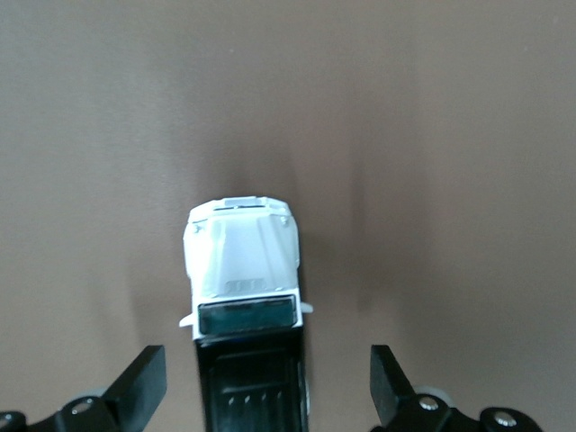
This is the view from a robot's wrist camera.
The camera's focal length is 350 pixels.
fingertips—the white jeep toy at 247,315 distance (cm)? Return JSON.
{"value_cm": 3.4}
